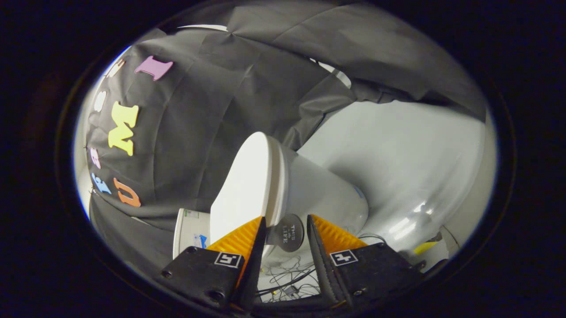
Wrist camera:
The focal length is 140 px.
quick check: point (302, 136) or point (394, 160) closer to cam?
Point (394, 160) is nearer.

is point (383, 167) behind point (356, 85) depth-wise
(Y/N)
N.

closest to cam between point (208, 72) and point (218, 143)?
Point (208, 72).

